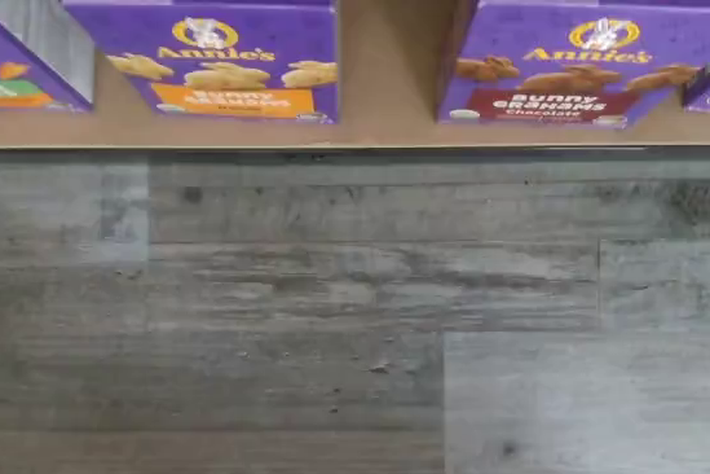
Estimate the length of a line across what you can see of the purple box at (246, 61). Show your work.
Actual size ≈ 13.4 cm
Edge pixels: (111, 61), (336, 61)
Size in the image = 336 − 111 = 225 px
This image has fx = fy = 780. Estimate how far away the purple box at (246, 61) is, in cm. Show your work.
Depth = focal length × actual size ÷ size in the image = 780 × 13.4 ÷ 225 = 46.5 cm
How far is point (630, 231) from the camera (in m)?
0.636
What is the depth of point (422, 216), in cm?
64.6
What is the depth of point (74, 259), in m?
0.659
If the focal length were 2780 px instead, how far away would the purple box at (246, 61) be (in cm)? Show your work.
Depth = focal length × actual size ÷ size in the image = 2780 × 13.4 ÷ 225 = 165.6 cm
